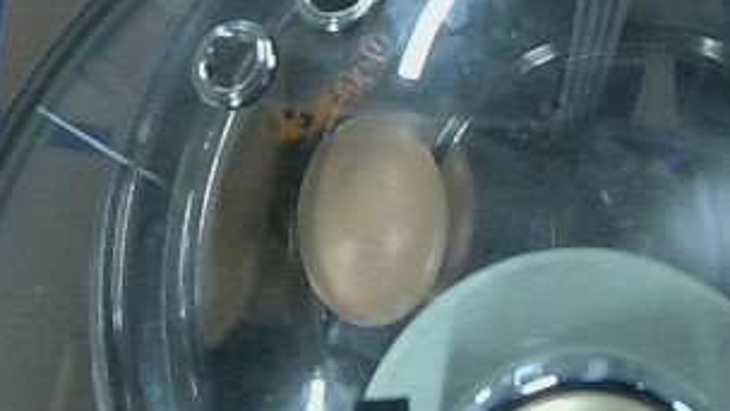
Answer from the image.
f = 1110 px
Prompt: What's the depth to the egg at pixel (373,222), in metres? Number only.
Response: 0.293

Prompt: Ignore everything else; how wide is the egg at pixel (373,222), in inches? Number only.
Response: 1.7

